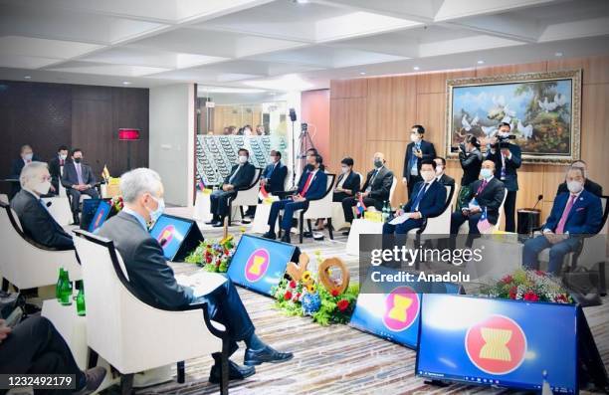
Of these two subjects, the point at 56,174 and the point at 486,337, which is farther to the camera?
the point at 56,174

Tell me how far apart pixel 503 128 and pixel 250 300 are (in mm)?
5452

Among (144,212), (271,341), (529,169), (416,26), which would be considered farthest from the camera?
(529,169)

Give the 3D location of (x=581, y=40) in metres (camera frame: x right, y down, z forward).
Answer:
(3.55, -2.01, 8.48)

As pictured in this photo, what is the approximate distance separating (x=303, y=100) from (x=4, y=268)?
1177 cm

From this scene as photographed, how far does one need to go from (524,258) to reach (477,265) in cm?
72

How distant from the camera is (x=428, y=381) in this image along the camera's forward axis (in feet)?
15.1

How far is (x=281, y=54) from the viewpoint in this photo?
1103 cm

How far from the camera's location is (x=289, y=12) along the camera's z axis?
825cm

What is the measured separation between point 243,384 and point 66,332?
1.24 m

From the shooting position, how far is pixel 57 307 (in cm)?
462

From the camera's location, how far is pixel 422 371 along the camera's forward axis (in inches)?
178

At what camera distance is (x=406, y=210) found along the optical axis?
920 centimetres

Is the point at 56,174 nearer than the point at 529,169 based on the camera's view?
No

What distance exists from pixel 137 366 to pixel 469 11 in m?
4.97

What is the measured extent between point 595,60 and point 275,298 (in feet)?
20.9

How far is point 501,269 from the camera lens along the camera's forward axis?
7.80 m

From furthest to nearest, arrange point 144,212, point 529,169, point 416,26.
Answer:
point 529,169, point 416,26, point 144,212

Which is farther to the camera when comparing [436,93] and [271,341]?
[436,93]

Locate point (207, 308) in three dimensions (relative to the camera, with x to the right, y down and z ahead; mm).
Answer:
(-594, 682, 4055)

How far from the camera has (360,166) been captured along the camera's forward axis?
14008 mm

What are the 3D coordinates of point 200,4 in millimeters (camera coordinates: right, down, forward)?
(-1119, -2077, 7125)

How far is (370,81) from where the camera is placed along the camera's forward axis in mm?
13625
